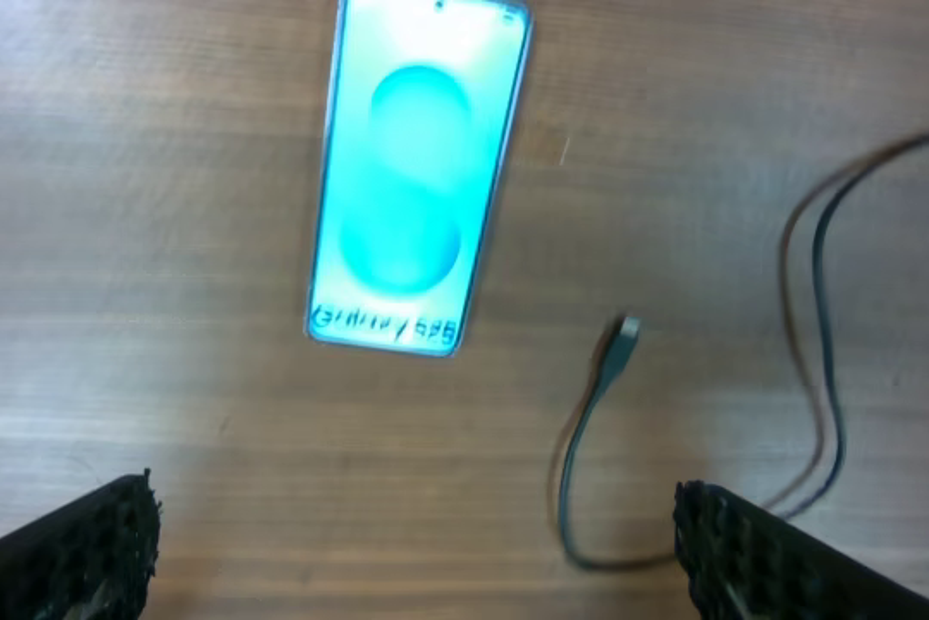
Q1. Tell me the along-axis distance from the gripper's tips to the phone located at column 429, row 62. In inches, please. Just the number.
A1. 6.3

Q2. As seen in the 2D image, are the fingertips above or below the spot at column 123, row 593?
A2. Above

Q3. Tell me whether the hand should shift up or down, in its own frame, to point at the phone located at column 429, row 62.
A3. up

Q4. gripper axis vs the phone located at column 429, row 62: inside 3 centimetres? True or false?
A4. False

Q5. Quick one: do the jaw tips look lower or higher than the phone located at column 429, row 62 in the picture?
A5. Lower

